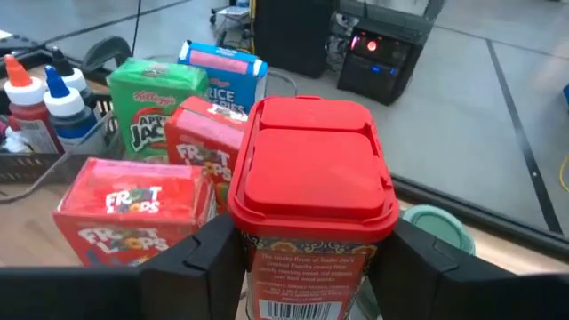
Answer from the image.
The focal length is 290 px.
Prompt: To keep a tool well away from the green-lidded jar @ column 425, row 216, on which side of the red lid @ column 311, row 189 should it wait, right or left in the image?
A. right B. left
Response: B. left

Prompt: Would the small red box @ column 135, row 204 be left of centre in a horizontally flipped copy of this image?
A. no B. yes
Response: A. no

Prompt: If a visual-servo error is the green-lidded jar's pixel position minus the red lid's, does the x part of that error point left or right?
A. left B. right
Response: B. right

